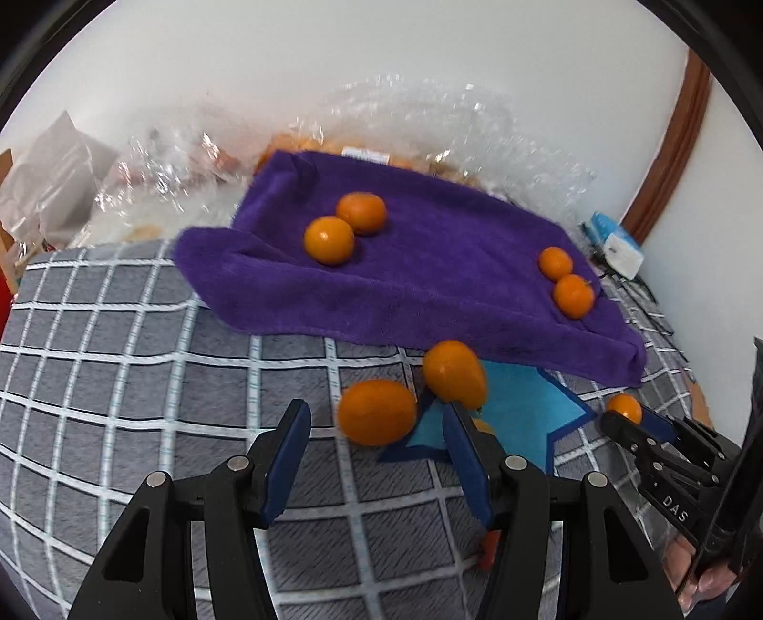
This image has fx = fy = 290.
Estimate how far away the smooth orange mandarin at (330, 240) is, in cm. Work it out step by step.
Actual span ≈ 3.4 cm
Opposite edges: (304, 240), (354, 240)
Span in pixels = 354 - 304 = 50 px
Depth = focal length × actual span / span in pixels = 290 × 3.4 / 50 = 19.7 cm
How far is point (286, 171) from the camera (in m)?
0.217
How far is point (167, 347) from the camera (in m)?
0.135
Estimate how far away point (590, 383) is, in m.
0.195
